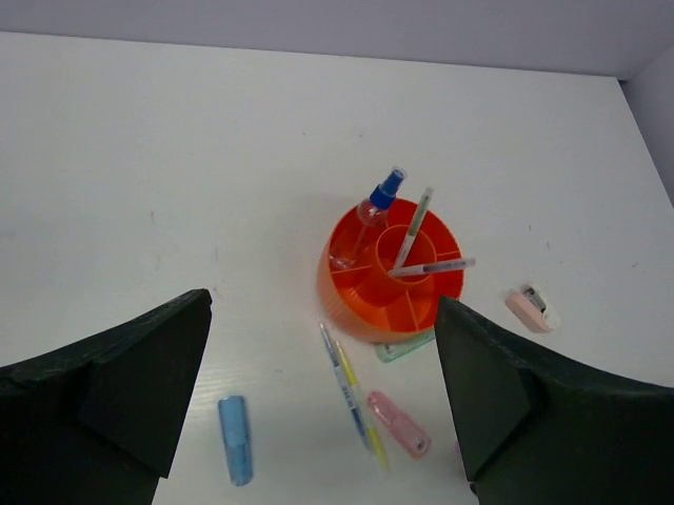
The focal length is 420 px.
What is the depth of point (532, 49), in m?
0.675
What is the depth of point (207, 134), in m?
0.538
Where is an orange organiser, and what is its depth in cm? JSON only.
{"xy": [377, 307], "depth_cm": 47.0}
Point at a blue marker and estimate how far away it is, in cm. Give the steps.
Position in the image: (233, 405)
Opposite edges: (230, 397), (244, 484)
Apparent span = √((244 - 230)² + (484 - 397)²) = 88 px
Actual span ≈ 8.4 cm
Distance = focal length × actual span / apparent span = 420 × 8.4 / 88 = 40.1 cm
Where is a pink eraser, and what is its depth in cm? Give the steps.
Position in the image: (403, 428)
Opposite edges: (370, 393), (426, 452)
Apparent span = √((426 - 370)² + (452 - 393)²) = 81 px
Actual span ≈ 8.6 cm
Distance = focal length × actual span / apparent span = 420 × 8.6 / 81 = 44.6 cm
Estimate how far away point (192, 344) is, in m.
0.133
